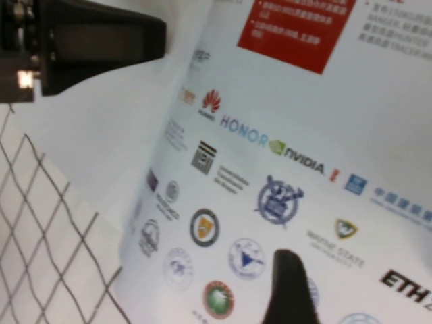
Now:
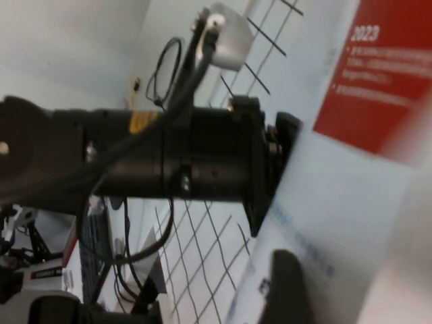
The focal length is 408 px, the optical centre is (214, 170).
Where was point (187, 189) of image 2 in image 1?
moved
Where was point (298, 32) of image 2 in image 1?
out of view
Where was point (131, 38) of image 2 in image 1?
out of view
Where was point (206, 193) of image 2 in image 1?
moved
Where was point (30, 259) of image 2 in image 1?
out of view
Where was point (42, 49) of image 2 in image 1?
out of view
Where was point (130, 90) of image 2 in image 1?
out of view
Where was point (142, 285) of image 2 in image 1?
out of view
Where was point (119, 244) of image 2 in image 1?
out of view
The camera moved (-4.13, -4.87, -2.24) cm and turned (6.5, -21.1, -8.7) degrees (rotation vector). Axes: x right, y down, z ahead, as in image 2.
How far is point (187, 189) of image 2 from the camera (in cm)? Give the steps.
In image 1: it moved, so can't triangulate
Depth ≈ 25.5 cm
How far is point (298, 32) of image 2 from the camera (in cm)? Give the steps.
In image 1: out of view, so can't triangulate
Depth ≈ 46.4 cm
